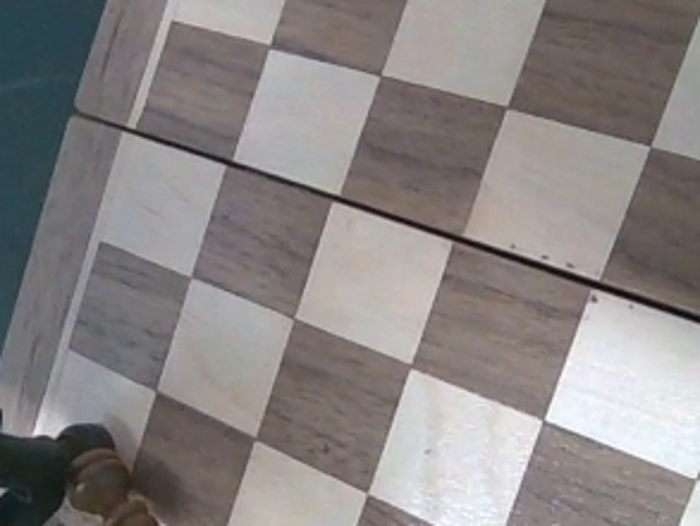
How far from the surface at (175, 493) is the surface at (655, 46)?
15 centimeters
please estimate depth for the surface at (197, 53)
24 centimeters
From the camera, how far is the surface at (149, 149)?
24 centimeters
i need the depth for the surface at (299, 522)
21 centimeters
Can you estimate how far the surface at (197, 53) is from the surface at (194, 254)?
5 centimeters
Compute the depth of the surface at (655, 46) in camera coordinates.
19 centimeters
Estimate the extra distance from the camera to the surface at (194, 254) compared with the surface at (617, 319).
4 centimeters
